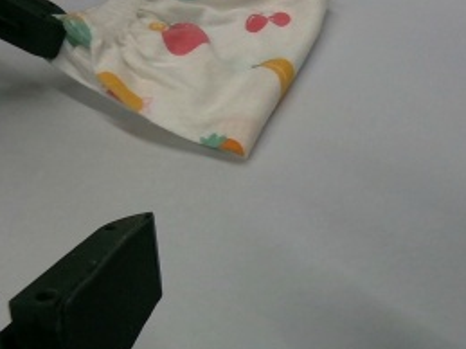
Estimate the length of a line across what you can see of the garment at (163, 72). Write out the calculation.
Physical size ≈ 12.6 cm
Opposite edges: (65, 72), (297, 72)
Size in the image = 297 - 65 = 232 px
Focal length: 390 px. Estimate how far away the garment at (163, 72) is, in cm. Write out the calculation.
Depth = focal length × physical size / size in the image = 390 × 12.6 / 232 = 21.2 cm
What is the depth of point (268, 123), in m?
0.201
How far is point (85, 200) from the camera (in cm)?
17.7
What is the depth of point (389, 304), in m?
0.137
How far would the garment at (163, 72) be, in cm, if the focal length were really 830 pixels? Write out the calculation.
Depth = focal length × physical size / size in the image = 830 × 12.6 / 232 = 45.1 cm
